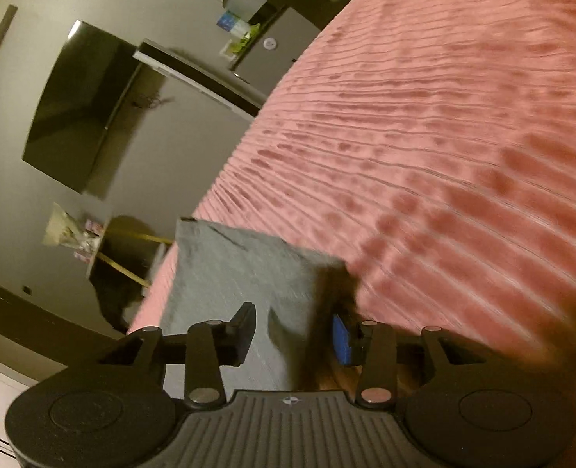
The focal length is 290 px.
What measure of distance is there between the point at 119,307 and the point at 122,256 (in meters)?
0.366

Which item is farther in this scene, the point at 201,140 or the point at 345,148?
the point at 201,140

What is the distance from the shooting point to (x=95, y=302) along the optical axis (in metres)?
2.047

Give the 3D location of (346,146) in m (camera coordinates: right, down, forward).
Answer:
(0.041, -0.062, 0.195)

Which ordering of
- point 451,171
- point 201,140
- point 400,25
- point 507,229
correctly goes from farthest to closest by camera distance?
point 201,140
point 400,25
point 451,171
point 507,229

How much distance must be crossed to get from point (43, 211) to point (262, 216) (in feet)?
7.150

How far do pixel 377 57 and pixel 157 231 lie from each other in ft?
6.475

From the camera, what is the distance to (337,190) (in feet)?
0.593

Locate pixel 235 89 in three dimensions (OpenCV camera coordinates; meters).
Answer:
(-0.272, -0.751, 1.360)

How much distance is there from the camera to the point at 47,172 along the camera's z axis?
1.375 metres

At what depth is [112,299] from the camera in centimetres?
171.9

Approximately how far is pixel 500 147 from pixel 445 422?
0.113m

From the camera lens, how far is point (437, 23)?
16.5 cm

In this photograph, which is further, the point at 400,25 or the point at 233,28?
the point at 233,28

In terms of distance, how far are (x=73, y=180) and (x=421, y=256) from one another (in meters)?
2.004

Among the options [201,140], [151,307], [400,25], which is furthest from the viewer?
[201,140]

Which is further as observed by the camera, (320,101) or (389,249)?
(320,101)

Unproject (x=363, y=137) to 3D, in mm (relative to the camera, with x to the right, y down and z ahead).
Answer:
(51, -65, 183)

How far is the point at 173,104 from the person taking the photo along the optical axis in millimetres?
1534

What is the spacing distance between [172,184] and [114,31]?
42.83 inches

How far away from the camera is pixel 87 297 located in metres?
2.010

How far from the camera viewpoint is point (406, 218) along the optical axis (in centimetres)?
13.0

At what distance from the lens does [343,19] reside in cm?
32.5
